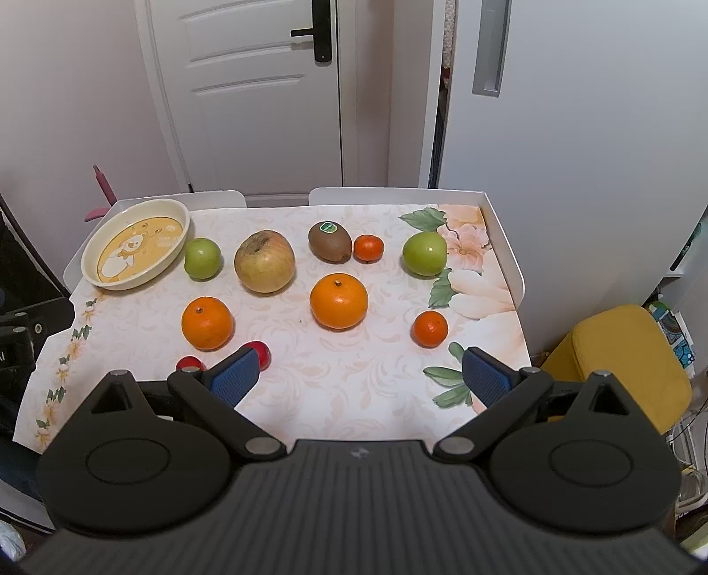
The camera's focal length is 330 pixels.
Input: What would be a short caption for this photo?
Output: Robot gripper facing a tabletop scene
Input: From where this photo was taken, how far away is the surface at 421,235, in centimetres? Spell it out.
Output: Thirty-nine centimetres.
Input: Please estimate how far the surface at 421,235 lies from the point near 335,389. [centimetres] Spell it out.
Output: Twenty-one centimetres.
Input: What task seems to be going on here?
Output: A robot seems to be getting ready to pick up fruit, perhaps to put it in the shallow bowl.
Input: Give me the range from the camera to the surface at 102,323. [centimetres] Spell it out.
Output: Thirty-five centimetres.
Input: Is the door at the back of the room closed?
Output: Yes, it looks closed.
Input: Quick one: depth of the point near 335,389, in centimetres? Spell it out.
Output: Thirty-one centimetres.
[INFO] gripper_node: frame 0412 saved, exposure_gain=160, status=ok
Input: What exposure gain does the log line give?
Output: 160
